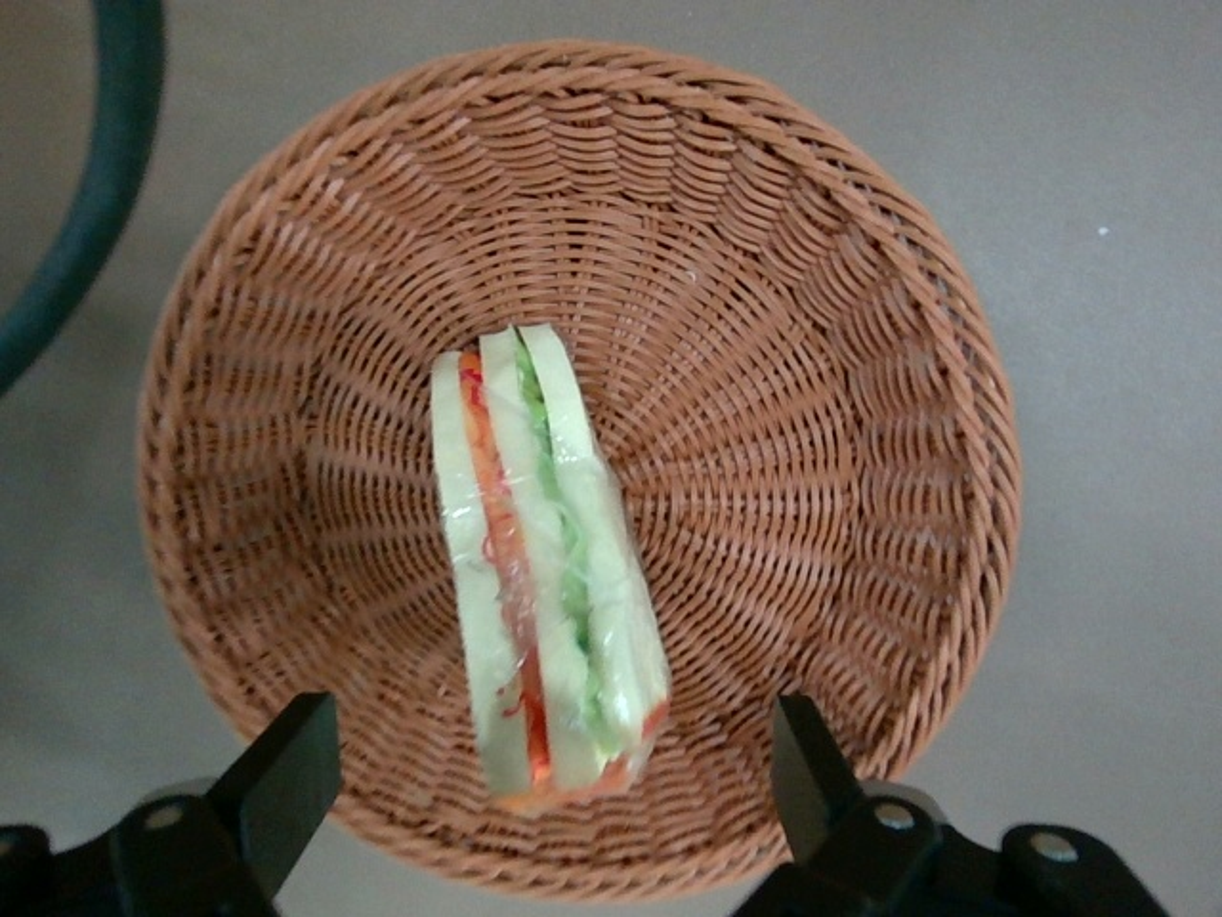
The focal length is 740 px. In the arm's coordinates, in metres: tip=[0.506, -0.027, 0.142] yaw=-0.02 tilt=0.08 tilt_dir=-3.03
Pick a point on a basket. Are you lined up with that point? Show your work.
Basket: pixel (841, 325)
Going straight down, the gripper lands at: (578, 650)
Offset right in the picture ≈ 0.082 m
Offset up in the picture ≈ 0.082 m
Picture right, in the arm's axes = (cos(yaw), sin(yaw)) = (cos(-0.02), sin(-0.02)) = (1.000, -0.020)
Picture up, in the arm's axes = (-sin(yaw), cos(yaw)) = (0.020, 1.000)
Move = offset right × picture right + offset up × picture up = 0.082 × (1.000, -0.020) + 0.082 × (0.020, 1.000) = (0.084, 0.080) m
Goal = tip + move = (0.506, -0.027) + (0.084, 0.080) = (0.590, 0.053) m
Length of the move = √(0.084² + 0.080²) = 0.116 m
Lined up (within 0.02 m)? 0.116 ≥ 0.02, so no
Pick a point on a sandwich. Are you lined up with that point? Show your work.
Sandwich: pixel (548, 570)
Going straight down, the gripper lands at: (578, 650)
Offset right in the picture ≈ -0.010 m
Offset up in the picture ≈ 0.016 m
Picture right, in the arm's axes = (cos(yaw), sin(yaw)) = (cos(-0.02), sin(-0.02)) = (1.000, -0.020)
Picture up, in the arm's axes = (-sin(yaw), cos(yaw)) = (0.020, 1.000)
Move = offset right × picture right + offset up × picture up = -0.010 × (1.000, -0.020) + 0.016 × (0.020, 1.000) = (-0.010, 0.016) m
Goal = tip + move = (0.506, -0.027) + (-0.010, 0.016) = (0.496, -0.011) m
Length of the move = √((-0.010)² + 0.016²) = 0.019 m
Lined up (within 0.02 m)? 0.019 < 0.02, so yes
